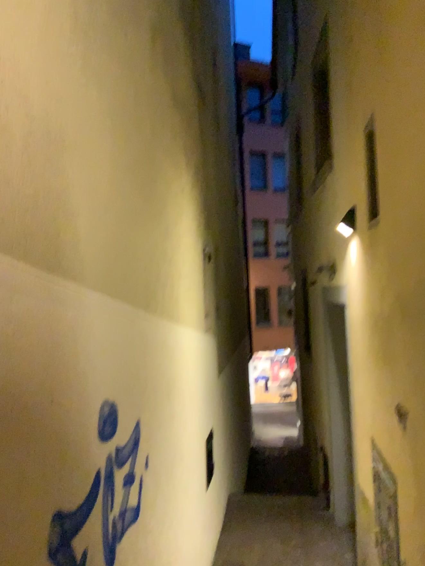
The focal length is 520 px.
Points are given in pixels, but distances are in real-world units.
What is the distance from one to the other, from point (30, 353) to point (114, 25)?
5.61 ft

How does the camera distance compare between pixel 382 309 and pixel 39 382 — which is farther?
pixel 382 309

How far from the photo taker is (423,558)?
87.0 inches

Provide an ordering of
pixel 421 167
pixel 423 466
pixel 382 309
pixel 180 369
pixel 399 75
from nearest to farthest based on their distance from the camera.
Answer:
pixel 421 167
pixel 423 466
pixel 399 75
pixel 382 309
pixel 180 369

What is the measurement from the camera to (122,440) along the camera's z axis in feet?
7.46

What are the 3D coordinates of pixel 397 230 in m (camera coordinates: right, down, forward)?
(0.94, -0.27, 2.62)

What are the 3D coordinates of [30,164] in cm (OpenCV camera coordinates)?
(-53, -35, 151)

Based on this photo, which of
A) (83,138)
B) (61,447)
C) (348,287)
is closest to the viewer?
(61,447)

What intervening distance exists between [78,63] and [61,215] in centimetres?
62

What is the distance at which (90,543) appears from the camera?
6.26 feet

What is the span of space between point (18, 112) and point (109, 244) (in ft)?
2.72

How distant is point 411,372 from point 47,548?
1.67 meters

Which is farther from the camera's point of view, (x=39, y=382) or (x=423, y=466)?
(x=423, y=466)

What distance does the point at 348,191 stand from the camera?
14.4ft

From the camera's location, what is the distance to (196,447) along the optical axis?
438 cm

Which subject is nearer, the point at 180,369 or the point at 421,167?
the point at 421,167

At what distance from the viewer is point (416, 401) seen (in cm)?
234

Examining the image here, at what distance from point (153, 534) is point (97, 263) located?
1721mm

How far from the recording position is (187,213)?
13.4 ft

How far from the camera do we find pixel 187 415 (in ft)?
13.2

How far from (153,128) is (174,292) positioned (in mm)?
1121

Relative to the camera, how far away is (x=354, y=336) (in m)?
3.66

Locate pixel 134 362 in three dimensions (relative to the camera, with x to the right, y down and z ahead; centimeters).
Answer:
(-39, 40, 258)
